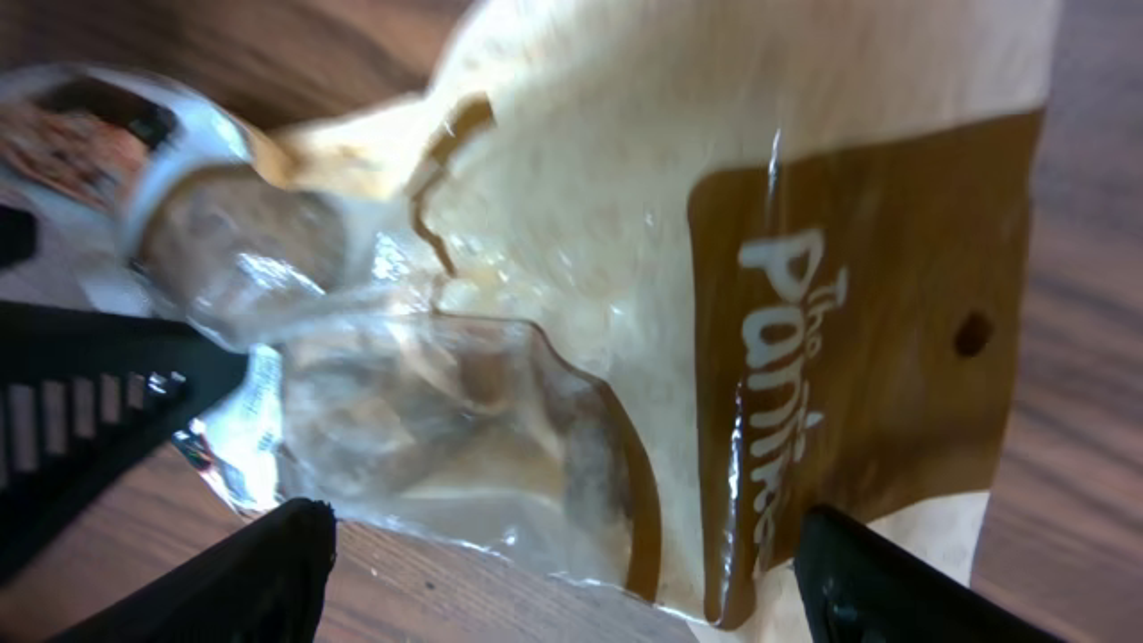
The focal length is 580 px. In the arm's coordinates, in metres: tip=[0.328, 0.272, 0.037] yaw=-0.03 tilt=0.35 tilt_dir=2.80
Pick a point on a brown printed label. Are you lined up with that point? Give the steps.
Brown printed label: pixel (859, 242)
Where the gripper would land: (608, 452)
Gap right in the picture ~ 0.041 m
Gap up in the picture ~ 0.044 m
Picture right, in the arm's axes = (cos(yaw), sin(yaw)) = (cos(-0.03), sin(-0.03)) = (1.000, -0.030)
Picture up, in the arm's axes = (-sin(yaw), cos(yaw)) = (0.030, 1.000)
Move = gap right * picture right + gap up * picture up = 0.041 * (1.000, -0.030) + 0.044 * (0.030, 1.000) = (0.042, 0.043) m
Target = tip + move = (0.328, 0.272) + (0.042, 0.043) = (0.370, 0.315) m
Distance to move = sqrt(0.042**2 + 0.043**2) = 0.060 m
Lined up (within 0.02 m)? 0.060 >= 0.02, so no
